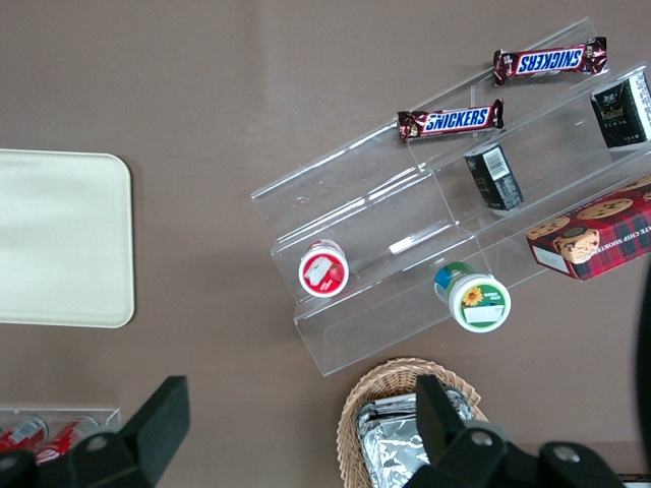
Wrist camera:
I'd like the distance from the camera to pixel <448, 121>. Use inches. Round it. 20 in
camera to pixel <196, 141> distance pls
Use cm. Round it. 56 cm
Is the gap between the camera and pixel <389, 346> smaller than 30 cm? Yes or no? No
